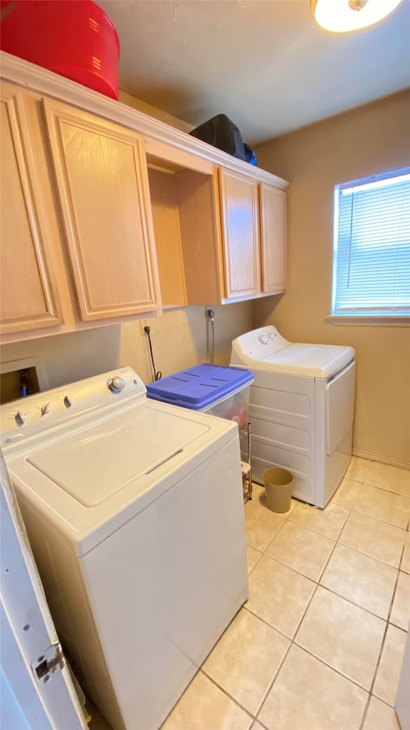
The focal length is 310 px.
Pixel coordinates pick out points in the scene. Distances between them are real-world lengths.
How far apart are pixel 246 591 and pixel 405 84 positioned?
9.23 ft

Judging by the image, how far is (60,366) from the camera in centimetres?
146

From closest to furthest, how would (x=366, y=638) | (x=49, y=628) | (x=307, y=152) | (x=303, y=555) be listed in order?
1. (x=49, y=628)
2. (x=366, y=638)
3. (x=303, y=555)
4. (x=307, y=152)

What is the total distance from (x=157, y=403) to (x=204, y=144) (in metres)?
1.32

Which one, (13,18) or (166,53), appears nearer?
(13,18)

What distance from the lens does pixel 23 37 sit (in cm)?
98

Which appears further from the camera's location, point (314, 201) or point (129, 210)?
point (314, 201)

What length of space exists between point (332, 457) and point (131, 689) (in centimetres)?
153

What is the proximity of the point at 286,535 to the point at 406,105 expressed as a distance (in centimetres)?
262

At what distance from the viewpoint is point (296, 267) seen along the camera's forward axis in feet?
8.03

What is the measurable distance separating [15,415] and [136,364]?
2.58 feet

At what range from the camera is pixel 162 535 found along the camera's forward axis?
3.06 ft

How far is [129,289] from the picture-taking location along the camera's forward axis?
52.4 inches

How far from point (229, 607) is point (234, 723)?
322 millimetres

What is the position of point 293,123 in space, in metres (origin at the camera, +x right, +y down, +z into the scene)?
(0.60, -1.63, 2.08)

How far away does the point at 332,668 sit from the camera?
118cm

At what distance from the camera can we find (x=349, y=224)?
218 cm

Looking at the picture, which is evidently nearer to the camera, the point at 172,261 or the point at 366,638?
the point at 366,638

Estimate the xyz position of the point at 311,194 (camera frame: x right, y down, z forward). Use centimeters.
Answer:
(78, -125, 225)

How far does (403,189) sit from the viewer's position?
1.96 meters

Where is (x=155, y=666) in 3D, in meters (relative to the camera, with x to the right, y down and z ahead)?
(-0.16, 0.97, 0.99)

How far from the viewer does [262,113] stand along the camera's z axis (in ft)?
6.34

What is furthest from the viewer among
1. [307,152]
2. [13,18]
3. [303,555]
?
[307,152]
